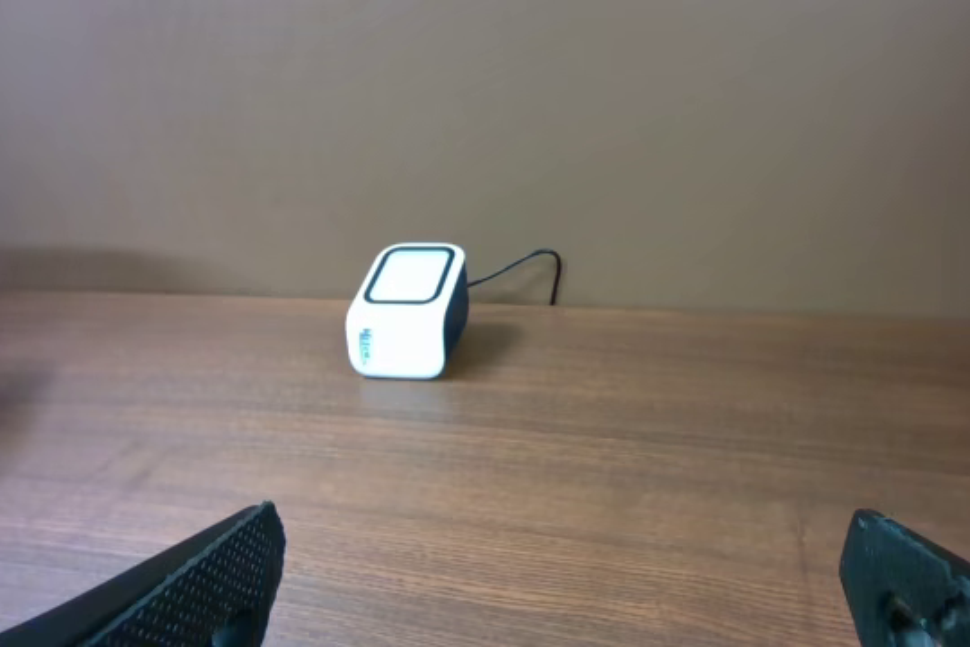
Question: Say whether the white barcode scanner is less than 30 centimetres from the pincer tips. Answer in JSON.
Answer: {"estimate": false}

